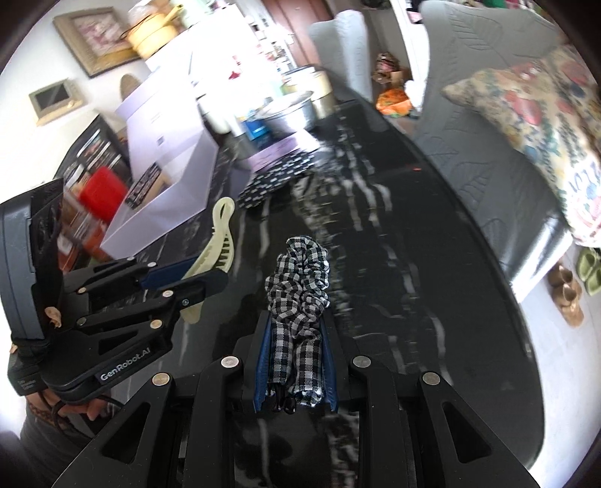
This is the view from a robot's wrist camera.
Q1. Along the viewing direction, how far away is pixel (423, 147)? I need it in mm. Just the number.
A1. 391

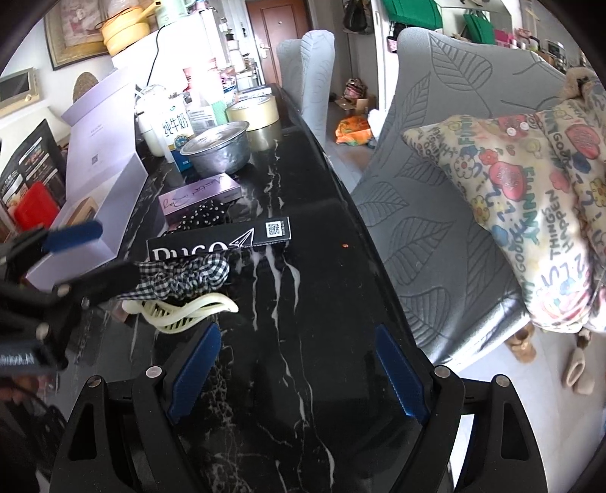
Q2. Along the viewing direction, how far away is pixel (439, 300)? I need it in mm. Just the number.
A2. 259

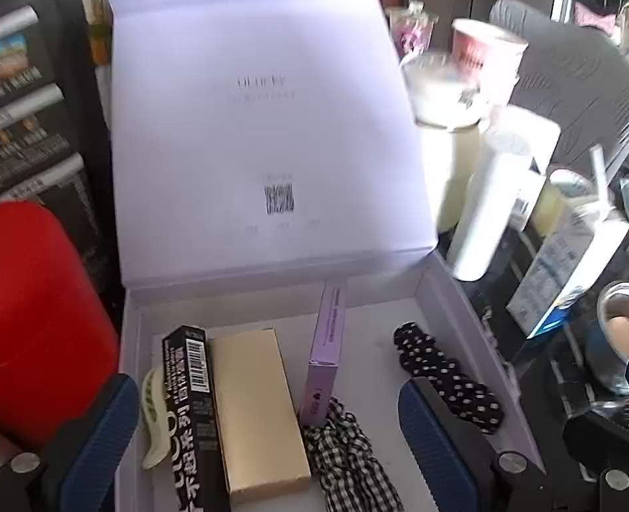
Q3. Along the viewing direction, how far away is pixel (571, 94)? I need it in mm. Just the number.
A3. 535

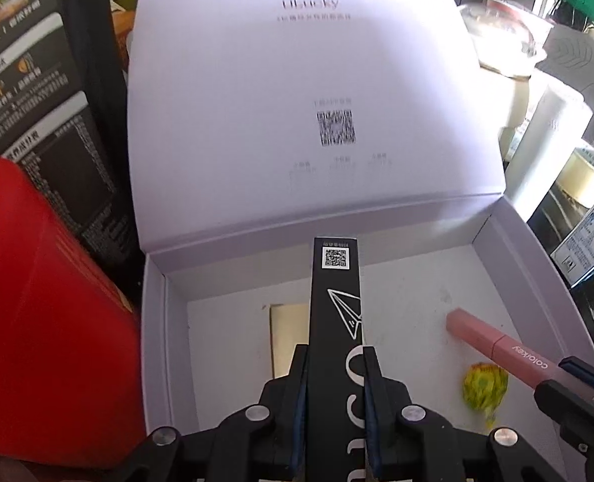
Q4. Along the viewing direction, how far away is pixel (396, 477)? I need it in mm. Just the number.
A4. 58

